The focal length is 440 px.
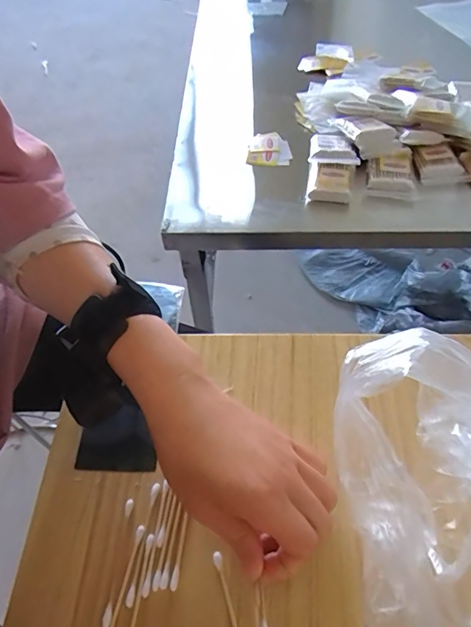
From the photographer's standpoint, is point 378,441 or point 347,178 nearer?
point 378,441

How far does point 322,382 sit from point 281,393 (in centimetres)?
3.5

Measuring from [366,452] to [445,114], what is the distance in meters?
0.503

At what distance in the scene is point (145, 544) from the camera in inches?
11.49

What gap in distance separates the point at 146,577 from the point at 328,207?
1.535ft

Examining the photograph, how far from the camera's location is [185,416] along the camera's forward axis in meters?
0.263

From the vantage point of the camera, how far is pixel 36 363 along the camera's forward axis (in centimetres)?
44.3

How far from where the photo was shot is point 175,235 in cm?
56.4

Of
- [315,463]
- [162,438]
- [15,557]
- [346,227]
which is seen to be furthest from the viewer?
[15,557]

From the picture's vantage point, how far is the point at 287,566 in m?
0.260

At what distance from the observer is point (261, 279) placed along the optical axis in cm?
117.9

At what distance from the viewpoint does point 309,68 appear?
32.20 inches

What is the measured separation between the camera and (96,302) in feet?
0.945

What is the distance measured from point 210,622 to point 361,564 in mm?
99

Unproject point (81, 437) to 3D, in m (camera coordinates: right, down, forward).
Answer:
(-0.118, 0.095, 0.338)

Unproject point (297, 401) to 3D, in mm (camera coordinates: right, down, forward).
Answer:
(49, 70, 351)

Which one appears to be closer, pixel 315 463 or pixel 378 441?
pixel 378 441

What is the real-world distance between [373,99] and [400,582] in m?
0.613

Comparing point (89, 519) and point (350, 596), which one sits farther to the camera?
point (89, 519)

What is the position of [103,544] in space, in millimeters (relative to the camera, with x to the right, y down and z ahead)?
(-88, 154, 295)

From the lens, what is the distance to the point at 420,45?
1186mm

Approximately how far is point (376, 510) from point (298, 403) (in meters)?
0.097

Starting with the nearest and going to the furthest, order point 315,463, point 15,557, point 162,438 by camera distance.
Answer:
point 162,438
point 315,463
point 15,557
